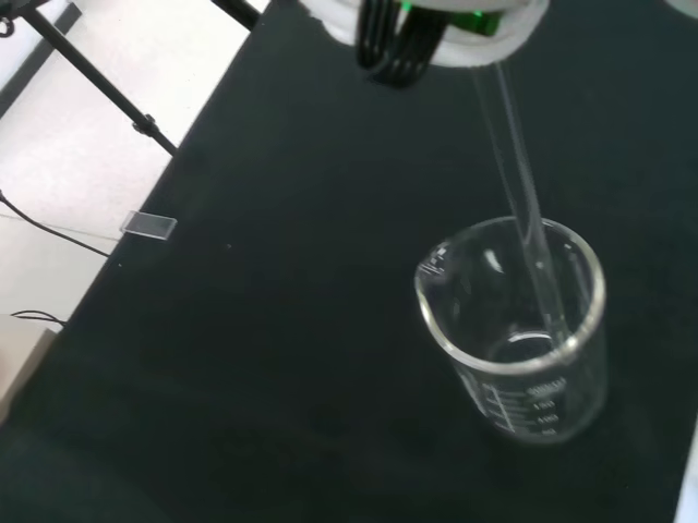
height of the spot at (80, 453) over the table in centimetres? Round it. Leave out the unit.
0
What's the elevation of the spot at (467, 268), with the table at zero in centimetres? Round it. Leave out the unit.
8
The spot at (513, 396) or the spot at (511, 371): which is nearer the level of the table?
spot at (513, 396)
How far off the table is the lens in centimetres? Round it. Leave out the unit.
32
